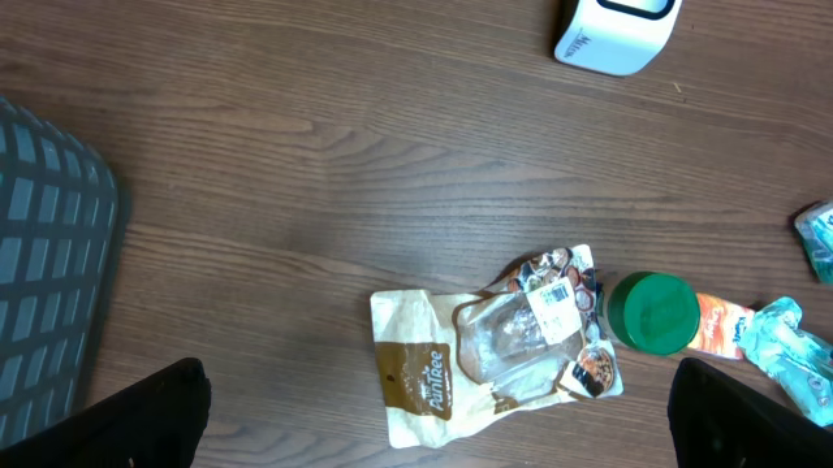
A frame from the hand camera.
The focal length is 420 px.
Of the two objects the white scanner and the packet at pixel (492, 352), the farther one from the fingertips is the white scanner.
To place the packet at the grey slatted basket at pixel (61, 203), the robot would have to move it horizontally to the left in the image.
Horizontally in the image, the green-lidded jar is, relative to the packet, to the right.
Toward the white scanner, the green-lidded jar must move in the image in this vertical direction: up.
